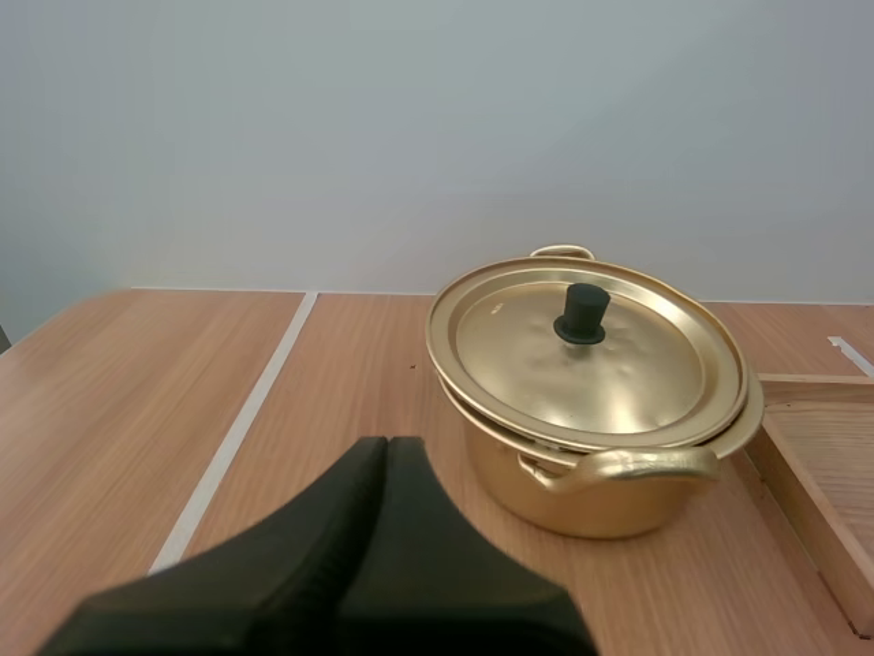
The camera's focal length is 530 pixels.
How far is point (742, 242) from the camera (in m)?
0.459
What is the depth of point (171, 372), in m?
0.390
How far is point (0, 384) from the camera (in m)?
0.376
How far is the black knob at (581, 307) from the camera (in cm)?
27.8
